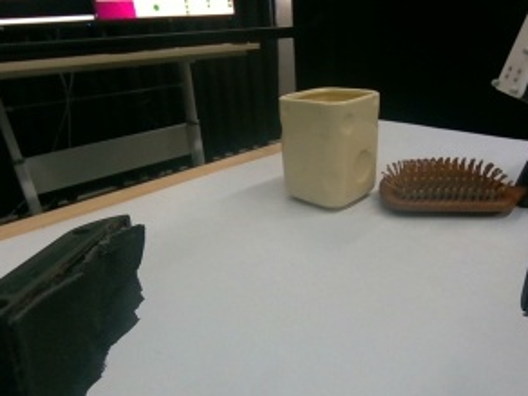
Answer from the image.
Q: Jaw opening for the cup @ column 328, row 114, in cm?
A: About 9.7 cm.
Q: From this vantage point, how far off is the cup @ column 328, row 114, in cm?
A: About 35.9 cm.
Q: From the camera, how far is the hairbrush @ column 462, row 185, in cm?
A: About 38.0 cm.
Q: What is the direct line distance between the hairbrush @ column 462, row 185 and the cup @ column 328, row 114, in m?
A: About 0.147 m.
